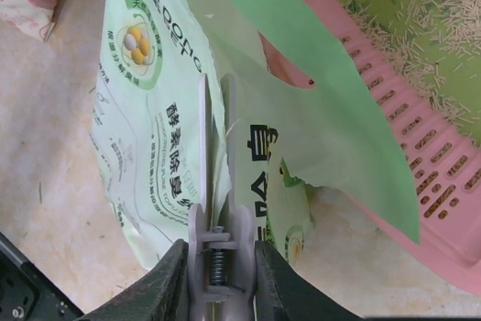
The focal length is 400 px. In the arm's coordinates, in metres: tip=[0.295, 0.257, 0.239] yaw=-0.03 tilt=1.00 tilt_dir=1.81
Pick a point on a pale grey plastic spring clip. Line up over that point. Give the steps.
Pale grey plastic spring clip: at (216, 246)
Spot straight below the gripper: (228, 247)
Offset right in the picture ≈ 0.002 m
Offset up in the picture ≈ 0.001 m
Picture right, in the arm's axes = (cos(yaw), sin(yaw)) = (cos(-0.03), sin(-0.03)) = (1.000, -0.030)
Picture up, in the arm's axes = (-sin(yaw), cos(yaw)) = (0.030, 1.000)
Move = offset right × picture right + offset up × picture up = 0.002 × (1.000, -0.030) + 0.001 × (0.030, 1.000) = (0.002, 0.001) m
Target = tip + move = (0.295, 0.257) + (0.002, 0.001) = (0.297, 0.258) m
Distance to move = √(0.002² + 0.001²) = 0.002 m
Lined up already (within 0.02 m)? 0.002 < 0.02, so yes
